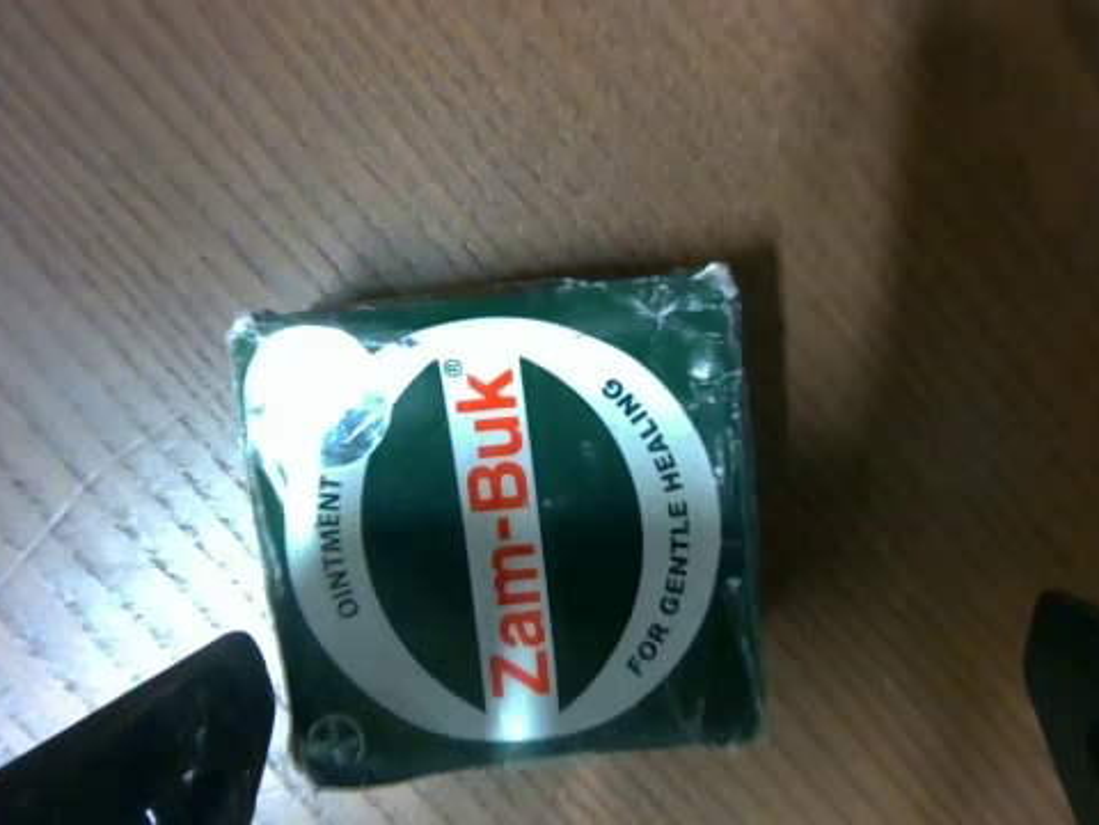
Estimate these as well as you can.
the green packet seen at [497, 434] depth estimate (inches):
4
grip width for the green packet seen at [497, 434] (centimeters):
6
